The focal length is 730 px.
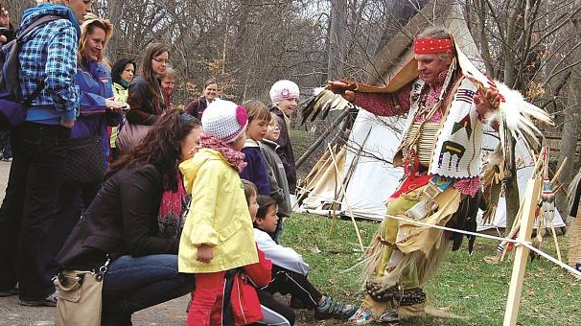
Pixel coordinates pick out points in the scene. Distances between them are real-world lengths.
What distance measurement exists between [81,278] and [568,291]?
5.07 meters

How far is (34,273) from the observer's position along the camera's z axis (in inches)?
168

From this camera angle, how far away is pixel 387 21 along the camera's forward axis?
883 cm

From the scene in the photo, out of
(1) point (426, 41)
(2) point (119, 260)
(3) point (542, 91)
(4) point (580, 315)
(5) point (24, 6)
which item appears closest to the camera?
(2) point (119, 260)

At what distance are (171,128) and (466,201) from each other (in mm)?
1954

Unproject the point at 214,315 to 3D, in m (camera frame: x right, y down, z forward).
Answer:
(-0.39, 0.79, 3.75)

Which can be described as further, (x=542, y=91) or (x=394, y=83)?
(x=542, y=91)

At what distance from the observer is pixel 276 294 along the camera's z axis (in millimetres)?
5243

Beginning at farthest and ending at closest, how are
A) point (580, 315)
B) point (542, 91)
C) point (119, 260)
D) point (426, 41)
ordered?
1. point (542, 91)
2. point (580, 315)
3. point (426, 41)
4. point (119, 260)

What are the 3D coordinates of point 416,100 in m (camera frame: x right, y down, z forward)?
(0.86, -0.43, 4.93)

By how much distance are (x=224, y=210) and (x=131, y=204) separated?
0.47 meters

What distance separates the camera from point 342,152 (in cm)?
1274

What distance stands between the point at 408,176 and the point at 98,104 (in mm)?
2037

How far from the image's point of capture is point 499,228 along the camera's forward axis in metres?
11.3

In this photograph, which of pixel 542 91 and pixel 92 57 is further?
pixel 542 91

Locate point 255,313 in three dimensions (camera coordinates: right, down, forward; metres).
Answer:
(-0.19, 0.80, 3.85)

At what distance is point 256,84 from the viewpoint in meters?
21.7

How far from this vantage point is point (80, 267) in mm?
3563

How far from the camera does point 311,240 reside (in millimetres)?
8572

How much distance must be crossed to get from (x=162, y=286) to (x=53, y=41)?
159 cm

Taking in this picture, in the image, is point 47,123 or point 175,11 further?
point 175,11

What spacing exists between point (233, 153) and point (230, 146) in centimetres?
12

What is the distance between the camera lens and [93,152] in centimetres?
453
